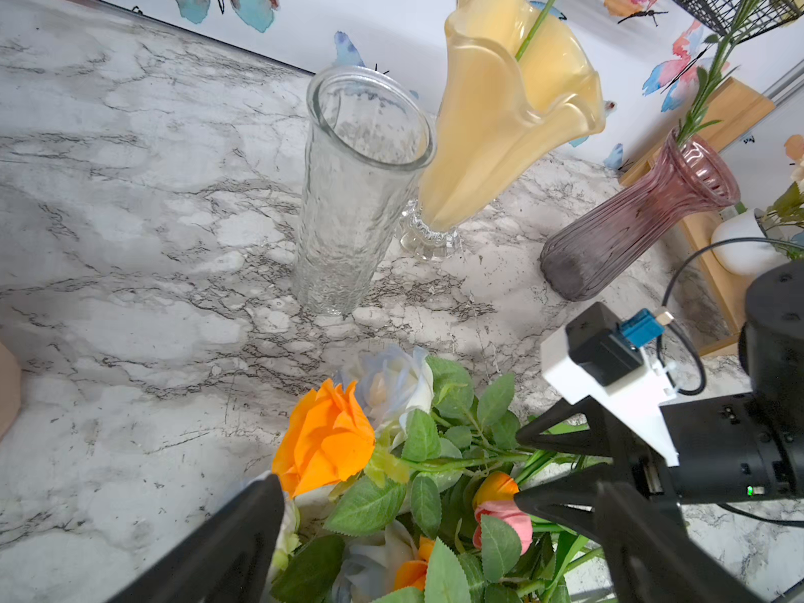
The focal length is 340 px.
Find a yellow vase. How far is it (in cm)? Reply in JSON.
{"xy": [516, 108], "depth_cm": 22.7}
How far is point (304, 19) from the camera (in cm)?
43.5
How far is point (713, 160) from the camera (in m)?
0.366
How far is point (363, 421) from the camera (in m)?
0.210
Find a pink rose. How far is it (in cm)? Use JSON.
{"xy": [502, 509], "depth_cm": 23.4}
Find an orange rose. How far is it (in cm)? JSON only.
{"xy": [327, 446], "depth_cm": 19.9}
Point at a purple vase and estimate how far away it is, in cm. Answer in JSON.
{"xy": [688, 184], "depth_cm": 33.1}
